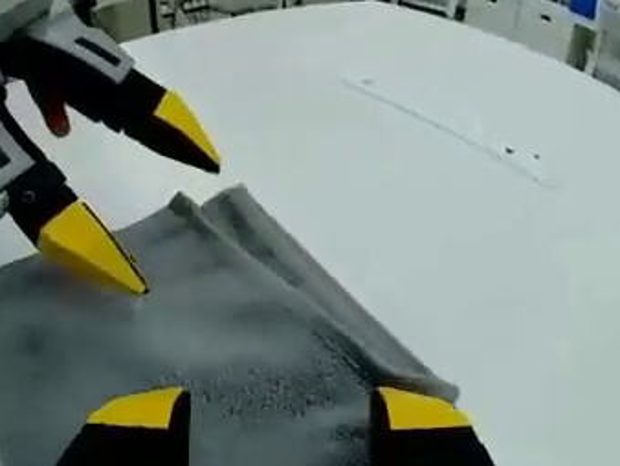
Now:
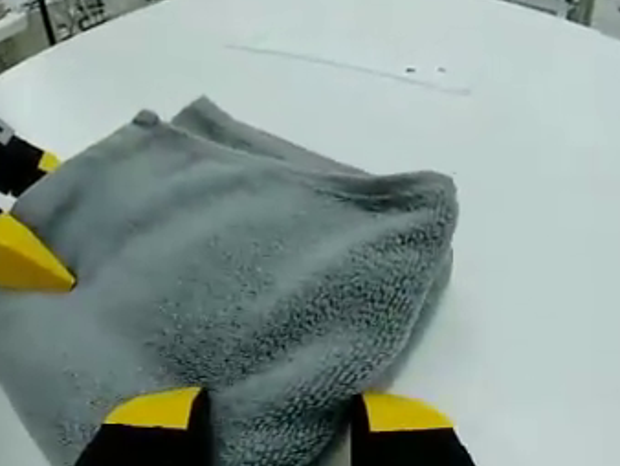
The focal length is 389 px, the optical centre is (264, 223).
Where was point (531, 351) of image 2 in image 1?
[544, 434]
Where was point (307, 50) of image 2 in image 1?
[413, 104]
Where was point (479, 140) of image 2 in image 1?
[551, 235]
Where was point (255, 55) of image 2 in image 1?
[365, 99]
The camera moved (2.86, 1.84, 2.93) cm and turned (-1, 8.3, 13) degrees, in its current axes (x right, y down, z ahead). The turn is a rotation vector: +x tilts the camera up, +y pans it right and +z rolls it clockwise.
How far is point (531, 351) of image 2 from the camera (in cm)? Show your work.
Match in image 1: (544, 434)
Lens distortion: too large to triangulate
Depth ≈ 13.0 cm
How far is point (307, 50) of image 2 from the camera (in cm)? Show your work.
Match in image 1: (413, 104)
Lens distortion: too large to triangulate
Depth ≈ 39.7 cm
